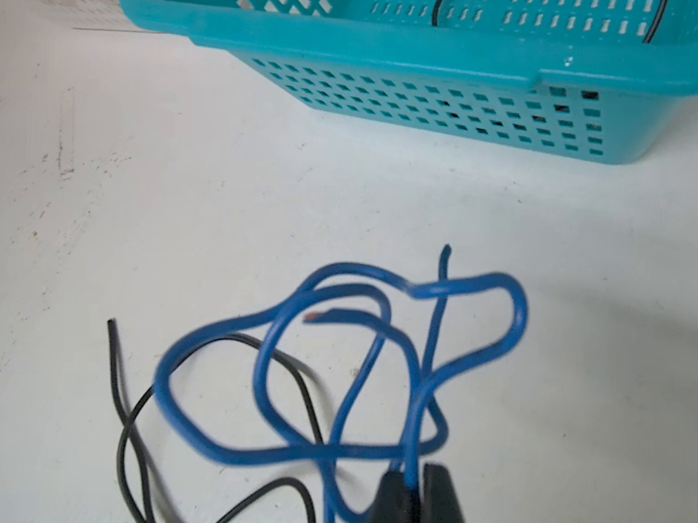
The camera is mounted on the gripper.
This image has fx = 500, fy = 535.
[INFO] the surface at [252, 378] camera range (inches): 10
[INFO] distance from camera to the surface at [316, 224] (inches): 11
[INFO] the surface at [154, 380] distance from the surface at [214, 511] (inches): 3
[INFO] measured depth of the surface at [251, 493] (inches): 9
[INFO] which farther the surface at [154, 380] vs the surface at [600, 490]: surface at [154, 380]
